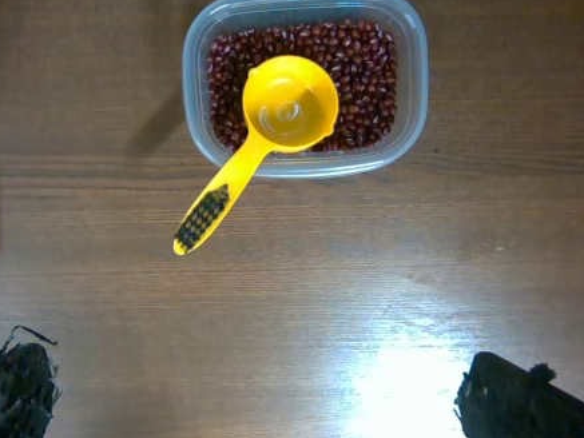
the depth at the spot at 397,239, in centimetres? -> 38.4 centimetres
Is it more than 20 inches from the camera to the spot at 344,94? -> no
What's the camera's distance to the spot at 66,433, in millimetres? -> 392 millimetres
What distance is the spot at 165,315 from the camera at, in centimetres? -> 37.9 centimetres
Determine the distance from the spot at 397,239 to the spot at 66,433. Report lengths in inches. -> 13.9 inches
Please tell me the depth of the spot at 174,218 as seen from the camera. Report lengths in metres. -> 0.364 metres
